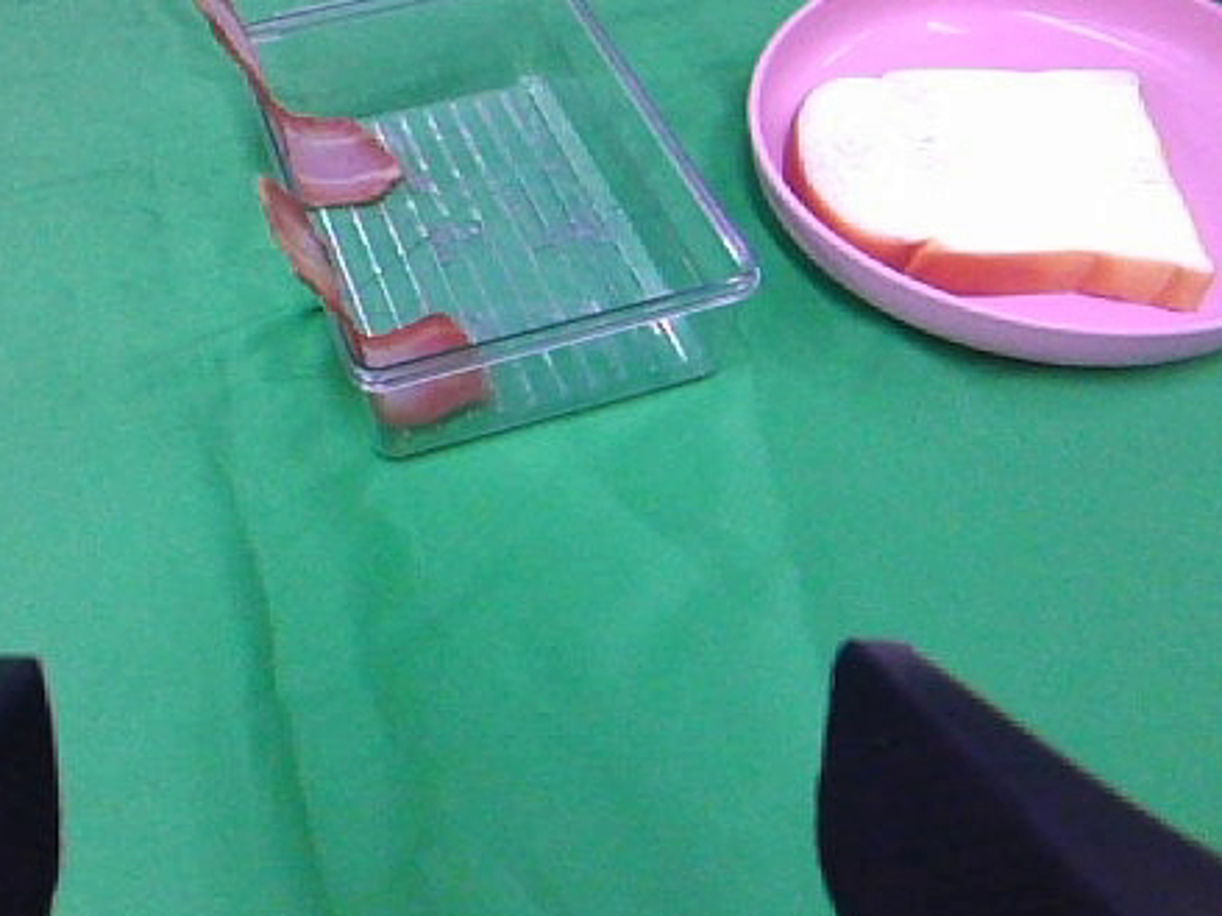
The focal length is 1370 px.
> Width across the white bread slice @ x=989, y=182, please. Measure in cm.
13
